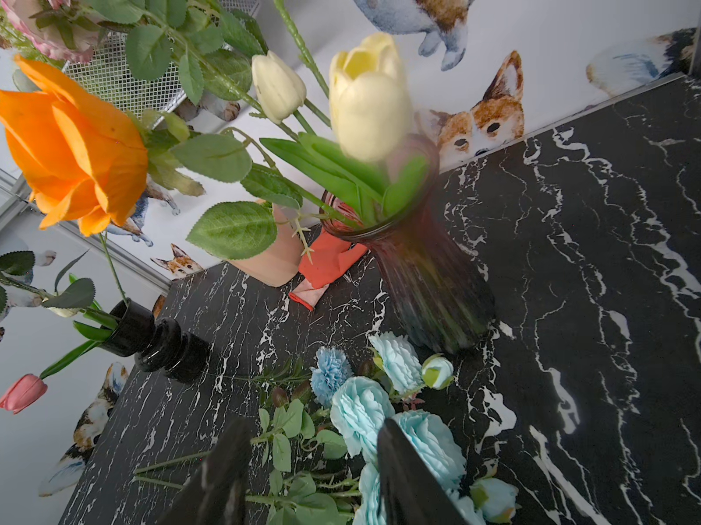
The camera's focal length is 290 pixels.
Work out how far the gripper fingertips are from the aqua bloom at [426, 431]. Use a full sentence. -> The distance from the fingertips to the aqua bloom at [426, 431] is 0.207 metres.
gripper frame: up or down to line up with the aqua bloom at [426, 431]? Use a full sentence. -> In gripper coordinates, pointing straight at the aqua bloom at [426, 431] requires the gripper to move down.
